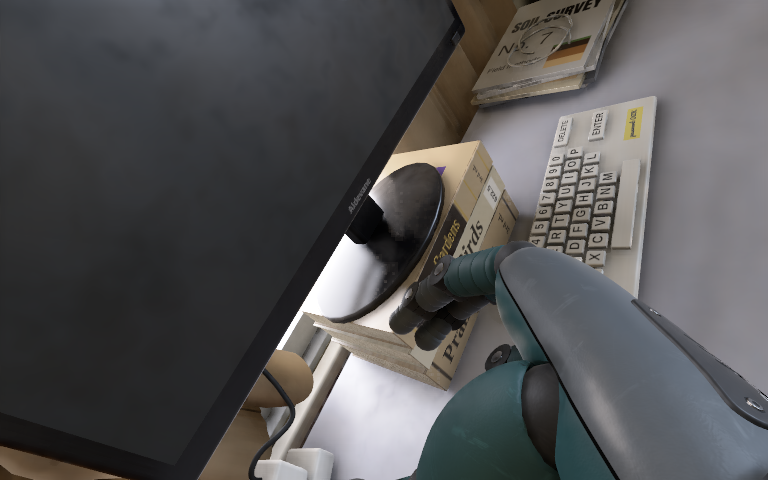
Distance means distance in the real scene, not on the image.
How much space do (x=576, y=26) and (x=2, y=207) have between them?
2.578ft

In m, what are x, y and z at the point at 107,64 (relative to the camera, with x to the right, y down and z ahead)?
(-0.172, -0.109, 0.256)

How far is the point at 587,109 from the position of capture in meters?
0.615

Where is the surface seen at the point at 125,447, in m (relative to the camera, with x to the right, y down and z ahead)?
(-0.172, 0.138, 0.274)

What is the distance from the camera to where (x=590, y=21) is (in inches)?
26.67

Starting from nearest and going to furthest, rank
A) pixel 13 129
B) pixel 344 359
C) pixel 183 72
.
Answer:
1. pixel 13 129
2. pixel 183 72
3. pixel 344 359

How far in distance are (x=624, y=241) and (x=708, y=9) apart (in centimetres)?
43.0

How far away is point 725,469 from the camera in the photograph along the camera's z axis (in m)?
0.060

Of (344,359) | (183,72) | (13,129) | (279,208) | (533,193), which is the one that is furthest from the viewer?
(344,359)

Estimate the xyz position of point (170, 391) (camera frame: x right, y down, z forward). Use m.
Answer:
(-0.151, 0.107, 0.292)

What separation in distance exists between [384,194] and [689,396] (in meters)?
0.460

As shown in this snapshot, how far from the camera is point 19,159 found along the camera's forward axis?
0.754 ft

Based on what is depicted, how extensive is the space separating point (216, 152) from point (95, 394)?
0.179m

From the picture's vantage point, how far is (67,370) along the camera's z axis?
0.819 ft

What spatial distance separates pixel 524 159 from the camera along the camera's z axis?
0.628 metres

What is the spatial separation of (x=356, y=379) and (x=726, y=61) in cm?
63.0

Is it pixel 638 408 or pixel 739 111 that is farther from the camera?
pixel 739 111

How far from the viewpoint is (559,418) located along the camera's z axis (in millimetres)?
82

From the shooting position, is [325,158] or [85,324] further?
[325,158]

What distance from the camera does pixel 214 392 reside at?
1.032ft

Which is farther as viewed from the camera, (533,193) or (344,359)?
(344,359)

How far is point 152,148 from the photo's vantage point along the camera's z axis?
10.88 inches

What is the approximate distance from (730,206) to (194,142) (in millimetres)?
500
